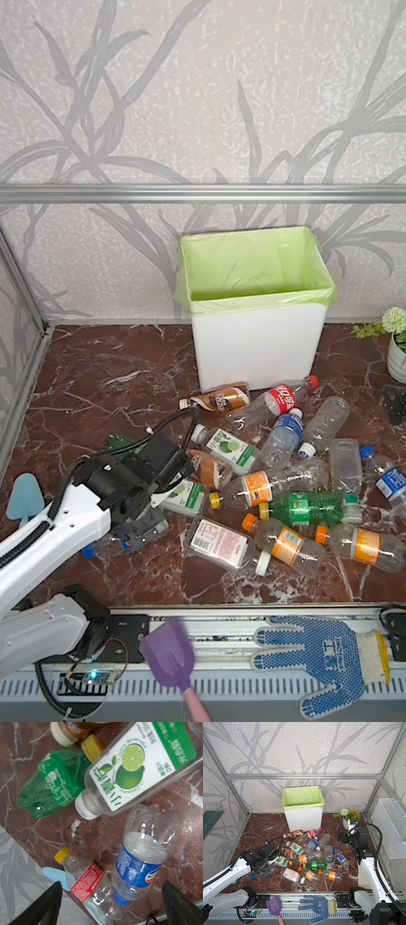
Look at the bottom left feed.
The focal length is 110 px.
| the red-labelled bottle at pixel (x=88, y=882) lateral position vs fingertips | left 4 centimetres |
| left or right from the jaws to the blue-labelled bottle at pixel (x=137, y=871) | right |
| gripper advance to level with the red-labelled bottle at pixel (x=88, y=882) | 7 centimetres |
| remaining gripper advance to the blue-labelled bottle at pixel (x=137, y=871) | 3 centimetres |
